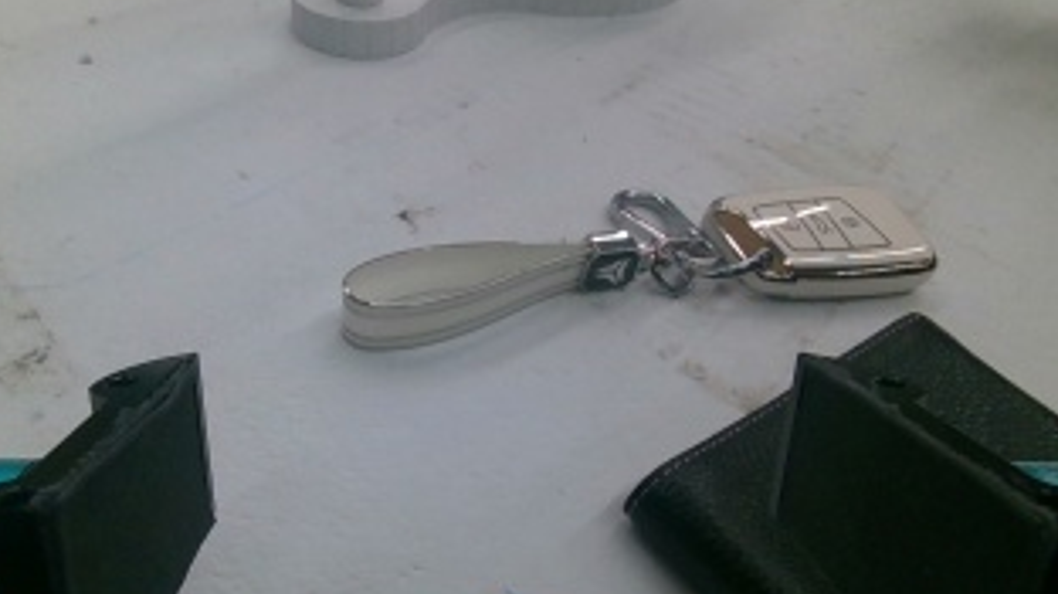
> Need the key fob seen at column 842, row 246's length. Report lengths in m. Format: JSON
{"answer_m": 0.07}
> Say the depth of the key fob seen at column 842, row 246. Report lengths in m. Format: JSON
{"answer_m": 0.23}
